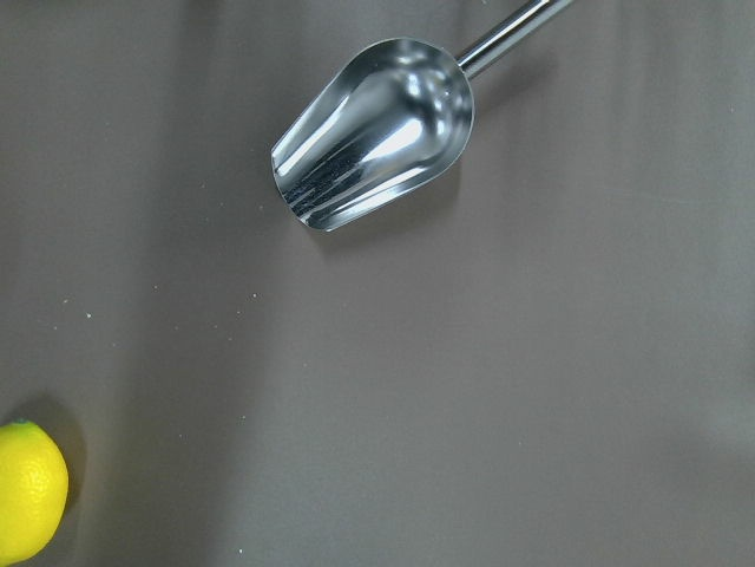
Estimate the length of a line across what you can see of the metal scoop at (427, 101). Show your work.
Real span ≈ 9.0 cm
Edges: (372, 46), (468, 142)
Apparent span = √((468 − 372)² + (142 − 46)²) = 136 px
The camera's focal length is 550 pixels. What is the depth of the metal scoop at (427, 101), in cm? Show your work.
Distance = focal length × real span ÷ apparent span = 550 × 9.0 ÷ 136 = 36.4 cm
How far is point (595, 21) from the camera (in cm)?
40.8
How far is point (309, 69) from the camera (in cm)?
40.1
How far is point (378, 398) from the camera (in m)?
0.39
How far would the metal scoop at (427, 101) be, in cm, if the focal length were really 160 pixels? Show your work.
Distance = focal length × real span ÷ apparent span = 160 × 9.0 ÷ 136 = 10.6 cm
